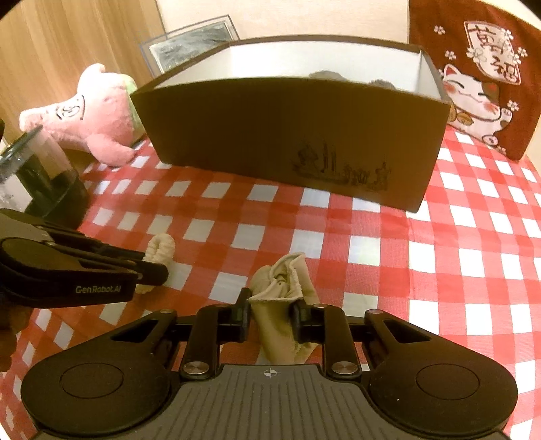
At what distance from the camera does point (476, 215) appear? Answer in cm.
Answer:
approximately 19.9 cm
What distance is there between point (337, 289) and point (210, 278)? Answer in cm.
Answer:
approximately 10.7 cm
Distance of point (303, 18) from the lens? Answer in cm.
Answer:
approximately 40.2 cm
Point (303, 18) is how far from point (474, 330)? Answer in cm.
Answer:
approximately 61.7 cm
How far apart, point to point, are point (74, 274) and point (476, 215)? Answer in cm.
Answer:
approximately 32.7 cm
